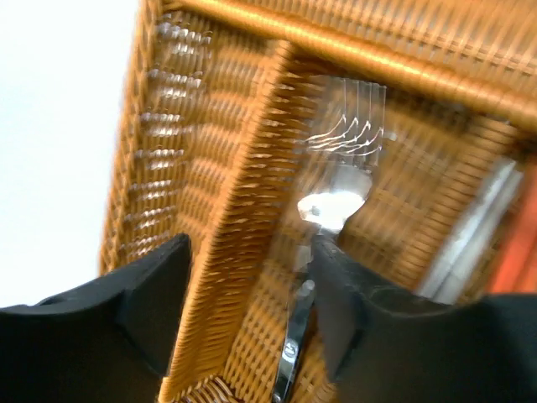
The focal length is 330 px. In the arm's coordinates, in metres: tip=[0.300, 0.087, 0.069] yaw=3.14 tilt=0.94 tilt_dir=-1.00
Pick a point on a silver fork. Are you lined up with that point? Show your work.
Silver fork: at (349, 147)
Going straight down, the gripper lands at: (311, 222)
Gap right in the picture: about 0.023 m
Gap up in the picture: about 0.044 m
Picture right, in the arm's axes = (cos(yaw), sin(yaw)) = (cos(3.14), sin(3.14)) = (-1.000, 0.002)
Picture up, in the arm's axes = (-sin(yaw), cos(yaw)) = (-0.002, -1.000)
Move = gap right * picture right + gap up * picture up = 0.023 * (-1.000, 0.002) + 0.044 * (-0.002, -1.000) = (-0.023, -0.044) m
New position = tip + move = (0.300, 0.087) + (-0.023, -0.044) = (0.277, 0.043) m
Length of the move = sqrt((-0.023)^2 + (-0.044)^2) = 0.050 m
Lined up (within 0.02 m)? 0.050 >= 0.02, so no
